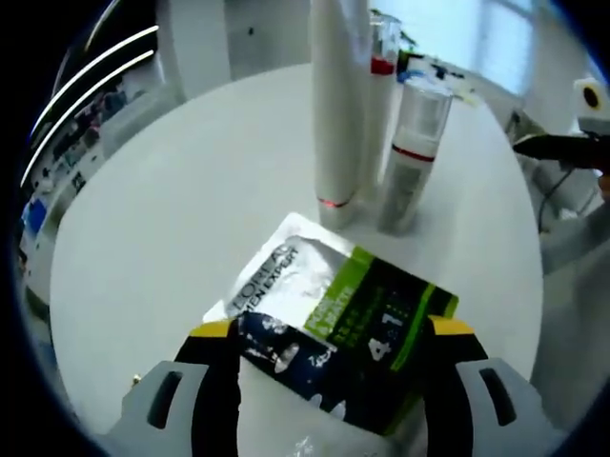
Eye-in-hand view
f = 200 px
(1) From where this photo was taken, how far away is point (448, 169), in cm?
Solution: 23.5
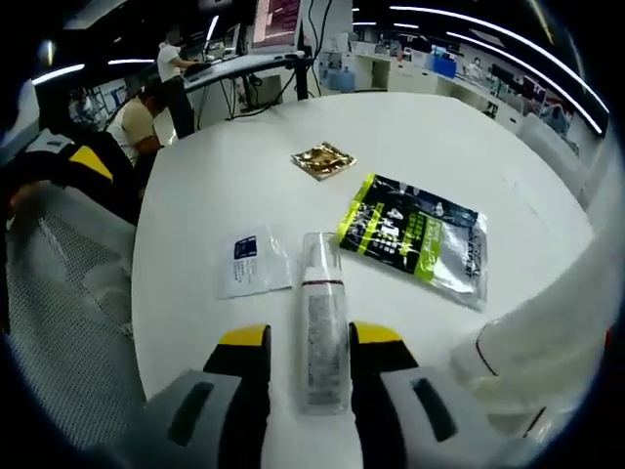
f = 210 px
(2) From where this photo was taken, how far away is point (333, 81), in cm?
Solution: 267.0
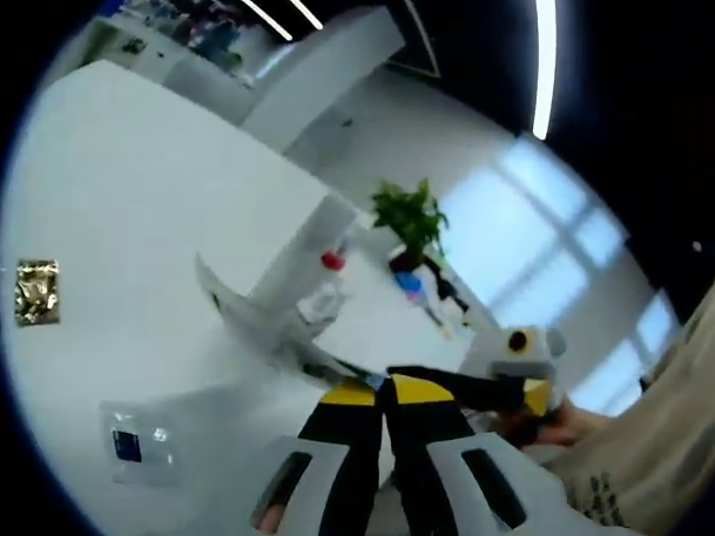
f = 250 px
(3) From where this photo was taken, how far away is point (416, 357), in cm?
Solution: 59.1
